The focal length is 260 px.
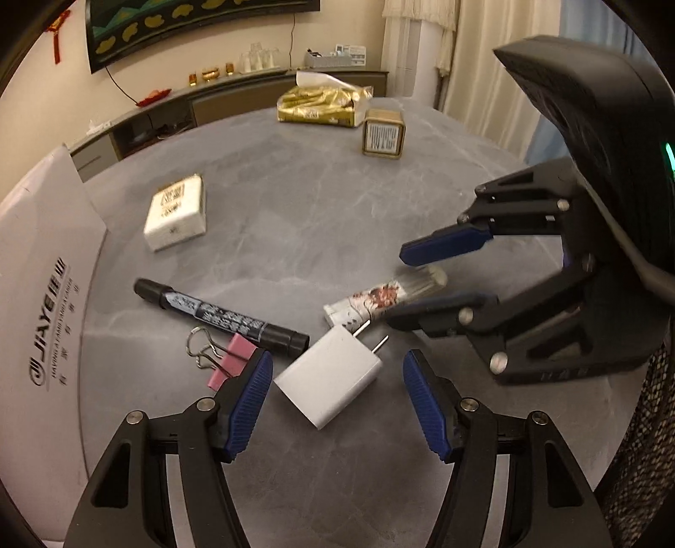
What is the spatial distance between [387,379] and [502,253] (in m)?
0.147

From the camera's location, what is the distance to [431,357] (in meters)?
0.135

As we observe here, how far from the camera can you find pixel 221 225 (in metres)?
0.197

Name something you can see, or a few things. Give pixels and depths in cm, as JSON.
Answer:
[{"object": "grey table", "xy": [320, 219], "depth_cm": 20.1}, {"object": "white charger", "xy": [329, 385], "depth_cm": 10.6}]

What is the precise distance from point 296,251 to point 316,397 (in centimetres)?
10.8

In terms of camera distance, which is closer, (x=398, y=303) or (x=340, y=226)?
(x=398, y=303)

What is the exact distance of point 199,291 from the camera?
15.8cm

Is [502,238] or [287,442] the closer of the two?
[287,442]

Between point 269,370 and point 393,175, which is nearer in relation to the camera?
point 269,370

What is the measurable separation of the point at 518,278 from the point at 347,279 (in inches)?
5.43

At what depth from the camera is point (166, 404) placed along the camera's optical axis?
11.2 cm

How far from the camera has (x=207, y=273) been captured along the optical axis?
167mm

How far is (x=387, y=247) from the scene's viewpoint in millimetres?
184

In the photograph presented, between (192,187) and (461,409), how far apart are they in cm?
24.3

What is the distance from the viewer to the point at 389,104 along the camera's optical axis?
44.5 centimetres

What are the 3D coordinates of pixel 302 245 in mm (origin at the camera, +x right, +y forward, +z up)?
(-25, 184, 29)

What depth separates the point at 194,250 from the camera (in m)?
0.181

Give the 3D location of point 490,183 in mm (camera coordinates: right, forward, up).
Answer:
(98, 137, 66)
